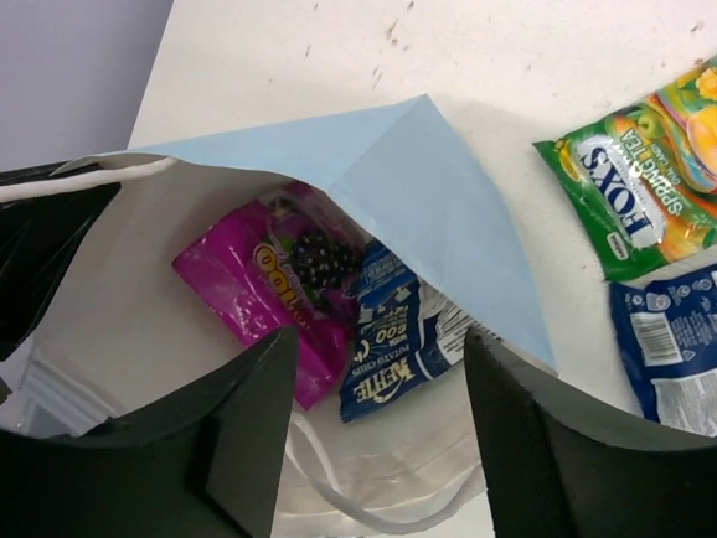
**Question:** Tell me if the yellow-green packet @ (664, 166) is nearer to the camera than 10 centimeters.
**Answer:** No.

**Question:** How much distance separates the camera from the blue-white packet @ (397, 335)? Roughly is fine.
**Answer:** ~31 centimeters.

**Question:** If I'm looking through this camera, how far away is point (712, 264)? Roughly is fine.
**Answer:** ~34 centimeters.

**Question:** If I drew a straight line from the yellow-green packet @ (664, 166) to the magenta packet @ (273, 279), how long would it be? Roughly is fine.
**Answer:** ~29 centimeters.

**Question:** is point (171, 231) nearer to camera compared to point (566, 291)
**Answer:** Yes.

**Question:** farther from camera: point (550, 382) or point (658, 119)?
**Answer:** Point (658, 119).

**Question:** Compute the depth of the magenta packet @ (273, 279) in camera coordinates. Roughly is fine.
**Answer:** ~33 centimeters.

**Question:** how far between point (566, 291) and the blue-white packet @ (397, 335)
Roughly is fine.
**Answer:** ~17 centimeters.

